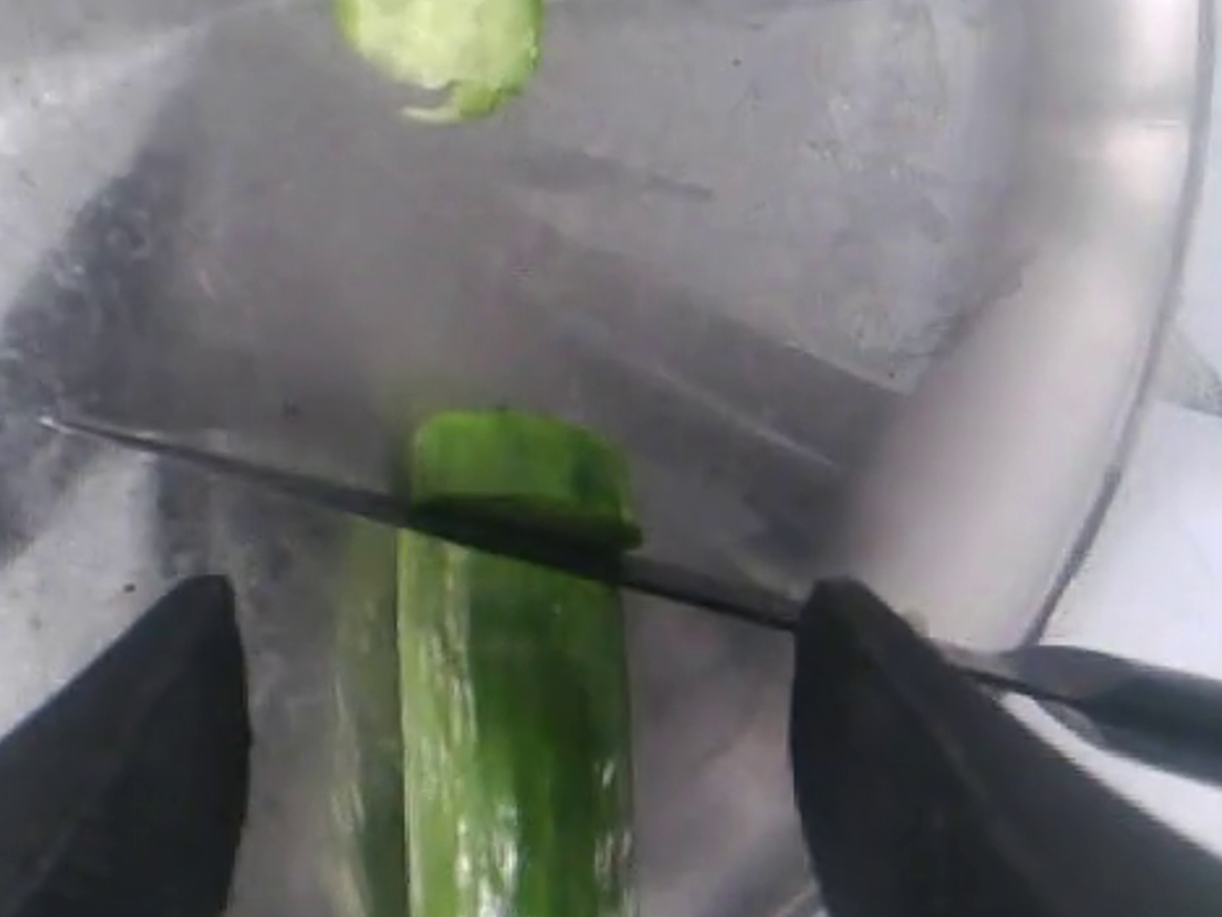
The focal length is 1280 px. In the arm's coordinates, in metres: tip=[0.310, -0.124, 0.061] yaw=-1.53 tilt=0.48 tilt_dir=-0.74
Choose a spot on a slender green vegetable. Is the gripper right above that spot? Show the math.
Slender green vegetable: pixel (513, 753)
Spot straight below the gripper: (520, 667)
Offset right in the image ≈ -0.001 m
Offset up in the image ≈ -0.007 m
Image right, in the arm's axes = (cos(yaw), sin(yaw)) = (cos(-1.53), sin(-1.53)) = (0.041, -0.999)
Image up, in the arm's axes = (-sin(yaw), cos(yaw)) = (0.999, 0.041)
Move = offset right × image right + offset up × image up = -0.001 × (0.041, -0.999) + (-0.007) × (0.999, 0.041) = (-0.007, 0.001) m
Goal = tip + move = (0.310, -0.124) + (-0.007, 0.001) = (0.303, -0.123) m
Length of the move = √((-0.007)² + 0.001²) = 0.007 m
Lined up (within 0.02 m)? 0.007 < 0.02, so yes
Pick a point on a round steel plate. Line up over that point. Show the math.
Round steel plate: pixel (980, 152)
Spot straight below the gripper: (520, 667)
Offset right in the image ≈ 0.080 m
Offset up in the image ≈ 0.056 m
Image right, in the arm's axes = (cos(yaw), sin(yaw)) = (cos(-1.53), sin(-1.53)) = (0.041, -0.999)
Image up, in the arm's axes = (-sin(yaw), cos(yaw)) = (0.999, 0.041)
Move = offset right × image right + offset up × image up = 0.080 × (0.041, -0.999) + 0.056 × (0.999, 0.041) = (0.059, -0.078) m
Goal = tip + move = (0.310, -0.124) + (0.059, -0.078) = (0.369, -0.202) m
Length of the move = √(0.059² + (-0.078)²) = 0.098 m
Lined up to begin with (within 0.02 m)? 0.098 ≥ 0.02, so no
